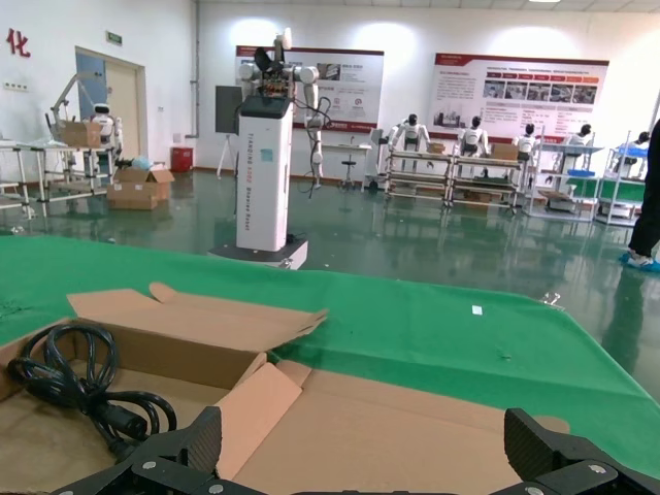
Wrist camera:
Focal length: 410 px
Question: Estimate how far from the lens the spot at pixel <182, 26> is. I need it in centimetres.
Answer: 660.1 centimetres.

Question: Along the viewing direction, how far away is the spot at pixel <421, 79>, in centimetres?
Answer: 641.8 centimetres.

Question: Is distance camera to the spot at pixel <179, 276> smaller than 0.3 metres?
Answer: No.

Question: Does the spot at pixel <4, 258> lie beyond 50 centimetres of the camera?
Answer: Yes.

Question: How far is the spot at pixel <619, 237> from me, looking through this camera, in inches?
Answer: 189.0 inches.

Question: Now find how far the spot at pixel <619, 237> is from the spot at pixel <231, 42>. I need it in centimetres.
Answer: 643.4 centimetres.

